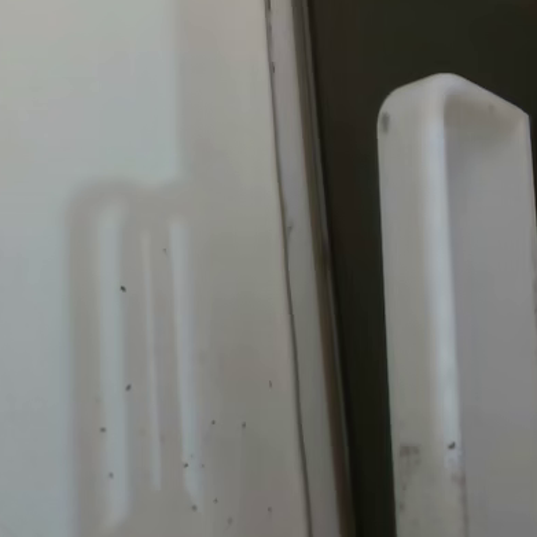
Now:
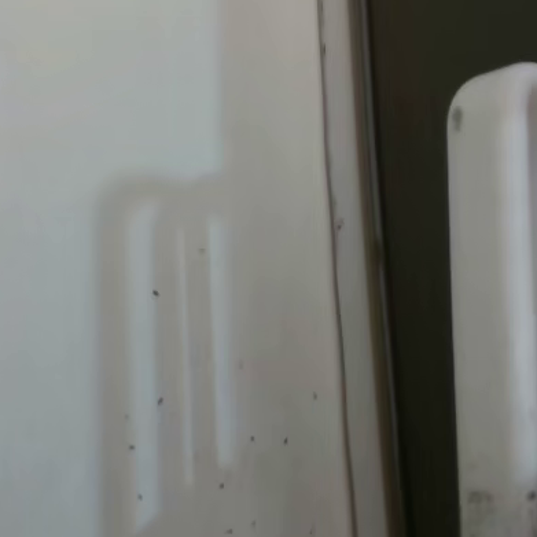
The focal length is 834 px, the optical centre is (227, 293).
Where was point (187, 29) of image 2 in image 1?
[147, 51]
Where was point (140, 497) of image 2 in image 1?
[111, 475]
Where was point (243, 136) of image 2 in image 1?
[200, 148]
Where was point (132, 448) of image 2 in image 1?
[103, 430]
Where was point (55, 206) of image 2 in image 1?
[29, 210]
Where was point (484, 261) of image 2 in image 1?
[409, 246]
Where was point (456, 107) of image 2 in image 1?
[384, 113]
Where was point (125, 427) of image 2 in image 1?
[96, 411]
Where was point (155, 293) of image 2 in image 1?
[123, 288]
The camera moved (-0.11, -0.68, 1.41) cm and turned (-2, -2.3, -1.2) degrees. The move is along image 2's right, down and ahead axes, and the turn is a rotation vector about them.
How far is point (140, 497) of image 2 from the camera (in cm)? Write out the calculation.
In image 1: (111, 475)
Lens distortion: small
With the camera's turn undone = (111, 475) rotated by (2, 2.3, 1.2) degrees = (142, 442)
Parallax in y = 442 - 497 = -55 px
Pixels from centre = 442 - 293 = 149 px
Depth = (focal length * move down - pixels from centre * move ahead) / parallax = (834 * (-0.68) - 149 * 1.41) / (-55) = (-567.12 - 210.09) / (-55) = -777.21 / (-55) = 14.1 cm
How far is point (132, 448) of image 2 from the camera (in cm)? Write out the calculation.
In image 1: (103, 430)
Lens distortion: small
With the camera's turn undone = (103, 430) rotated by (2, 2.3, 1.2) degrees = (135, 397)
Parallax in y = 397 - 448 = -51 px
Pixels from centre = 397 - 293 = 104 px
Depth = (focal length * move down - pixels from centre * move ahead) / parallax = (834 * (-0.68) - 104 * 1.41) / (-51) = (-567.12 - 146.64) / (-51) = -713.76 / (-51) = 14.0 cm
